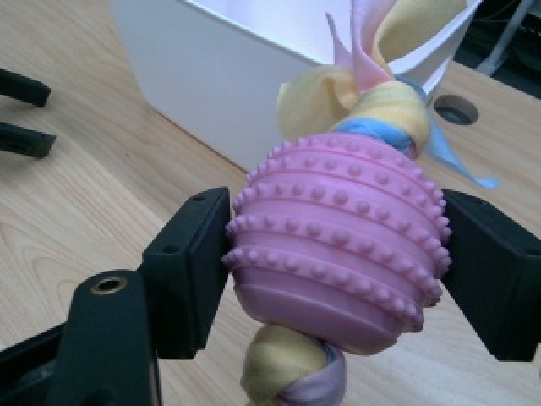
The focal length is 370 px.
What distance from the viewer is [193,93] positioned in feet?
0.942

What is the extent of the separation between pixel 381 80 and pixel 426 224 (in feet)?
0.153

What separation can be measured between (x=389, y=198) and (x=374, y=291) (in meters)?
0.020

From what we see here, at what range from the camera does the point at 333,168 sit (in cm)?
8.0

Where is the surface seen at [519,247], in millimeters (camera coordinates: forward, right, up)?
(68, 49, -9)

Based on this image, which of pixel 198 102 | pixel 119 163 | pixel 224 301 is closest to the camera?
pixel 224 301

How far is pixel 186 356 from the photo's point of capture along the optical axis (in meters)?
0.077

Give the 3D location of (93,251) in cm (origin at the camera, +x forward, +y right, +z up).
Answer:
(29.0, -13.2, -3.6)

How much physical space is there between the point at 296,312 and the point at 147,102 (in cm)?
32.8

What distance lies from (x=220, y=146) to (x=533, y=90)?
1.613 meters

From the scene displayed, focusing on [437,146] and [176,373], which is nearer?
[176,373]

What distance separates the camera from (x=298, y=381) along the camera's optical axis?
0.245 ft

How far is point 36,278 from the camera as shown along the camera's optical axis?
27.7 cm

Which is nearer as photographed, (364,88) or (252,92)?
(364,88)

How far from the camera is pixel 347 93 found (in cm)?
11.2

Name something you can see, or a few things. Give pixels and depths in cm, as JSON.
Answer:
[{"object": "pink ball toy", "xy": [338, 237], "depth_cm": 7.3}]

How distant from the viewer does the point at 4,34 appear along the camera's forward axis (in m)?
0.447

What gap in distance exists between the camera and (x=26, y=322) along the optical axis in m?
0.260
